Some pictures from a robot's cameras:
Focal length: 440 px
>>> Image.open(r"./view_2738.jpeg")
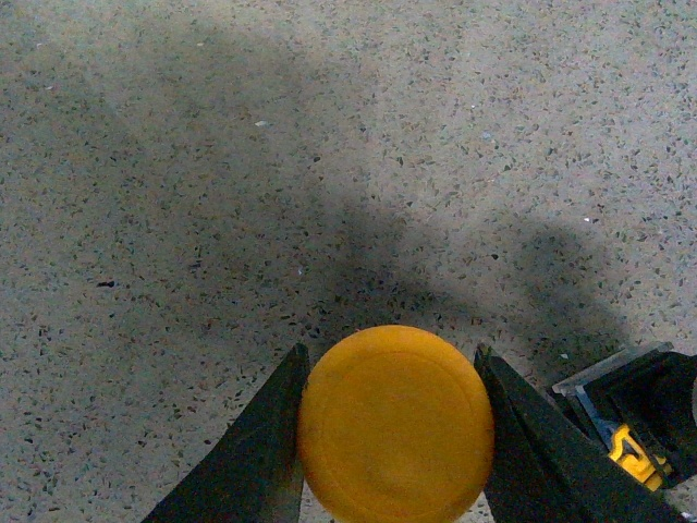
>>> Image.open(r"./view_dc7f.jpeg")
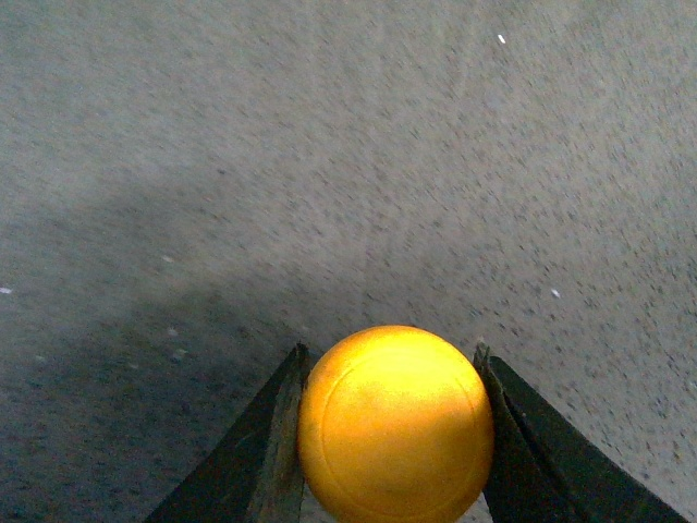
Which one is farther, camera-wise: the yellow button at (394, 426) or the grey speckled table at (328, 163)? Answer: The grey speckled table, it's more distant.
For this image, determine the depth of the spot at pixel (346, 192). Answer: 0.239 m.
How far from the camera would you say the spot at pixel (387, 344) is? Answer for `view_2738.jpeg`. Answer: Around 0.084 m.
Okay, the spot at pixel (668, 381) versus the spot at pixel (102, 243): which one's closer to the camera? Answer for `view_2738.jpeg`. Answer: The spot at pixel (668, 381) is nearer the lens.
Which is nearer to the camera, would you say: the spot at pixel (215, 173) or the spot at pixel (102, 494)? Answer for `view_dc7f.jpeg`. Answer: It looks like the spot at pixel (102, 494) is nearer.
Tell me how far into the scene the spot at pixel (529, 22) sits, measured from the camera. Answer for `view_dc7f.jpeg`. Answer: Approximately 0.308 m.
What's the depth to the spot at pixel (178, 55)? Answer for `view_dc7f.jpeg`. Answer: 0.286 m from the camera.
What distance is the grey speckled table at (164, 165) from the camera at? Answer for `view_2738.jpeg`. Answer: I'd estimate 0.190 m.
